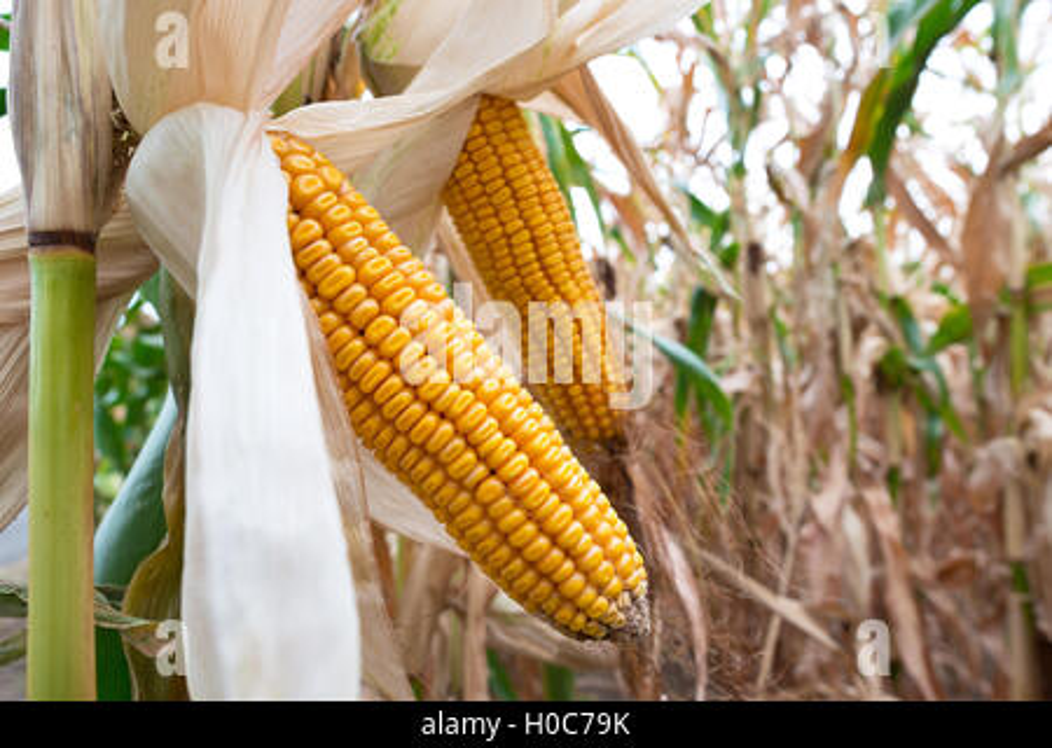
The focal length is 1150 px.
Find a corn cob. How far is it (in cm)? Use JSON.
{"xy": [454, 414], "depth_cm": 32.4}
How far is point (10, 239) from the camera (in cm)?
36.8
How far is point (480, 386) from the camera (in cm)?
32.6
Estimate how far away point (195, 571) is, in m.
0.249
